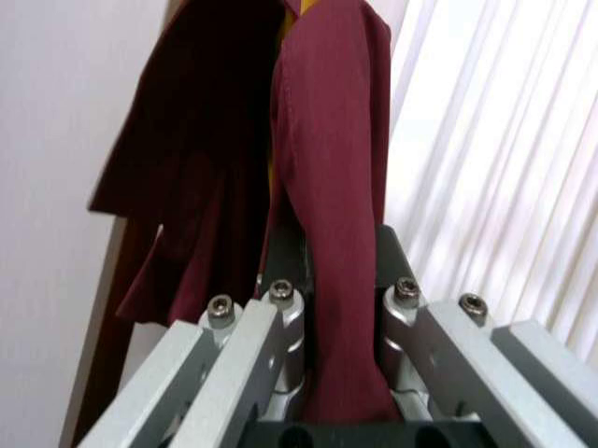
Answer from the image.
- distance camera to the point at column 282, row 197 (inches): 5.1
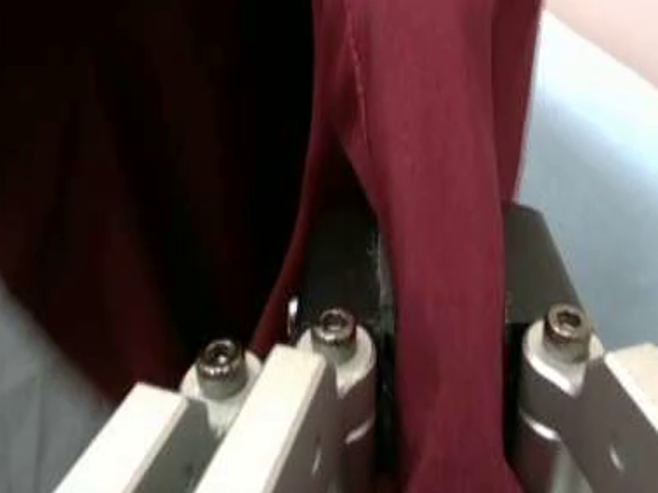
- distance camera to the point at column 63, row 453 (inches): 22.9
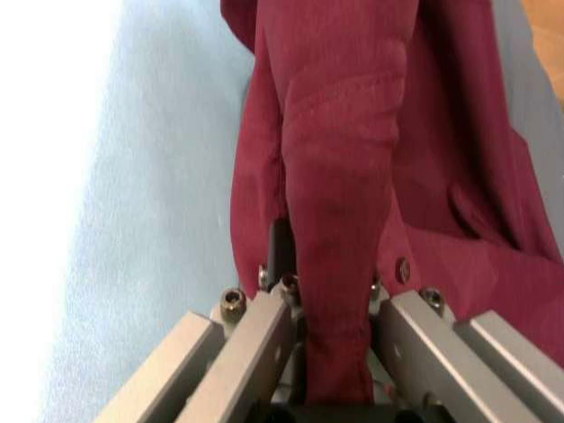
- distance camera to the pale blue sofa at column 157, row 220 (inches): 18.2
